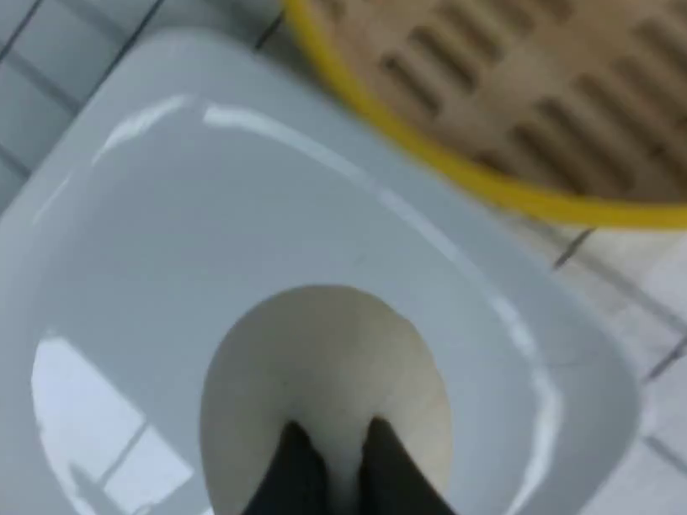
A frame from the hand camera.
> Is the surface at (218, 142) nearer the camera than the surface at (670, 171), or is it the reverse?
A) the surface at (218, 142) B) the surface at (670, 171)
B
> What's the depth to the surface at (535, 90)?
A) 4.8 inches B) 10.2 inches C) 2.2 inches D) 1.0 inches
B
> The surface at (20, 220) or the surface at (457, 145): which one is nearer the camera?
A) the surface at (457, 145) B) the surface at (20, 220)
A
> Tell me the distance between the surface at (535, 90) and the surface at (145, 402).
A) 7.6 inches B) 13.1 inches C) 22.4 inches
A
> Taking depth into account, what's the distance between the surface at (218, 142) and the surface at (20, 220)?
A) 3.6 inches B) 1.3 inches C) 2.2 inches
A
> Estimate the distance that separates the surface at (658, 21) and the surface at (457, 145).
A) 6.0 inches B) 2.8 inches
B
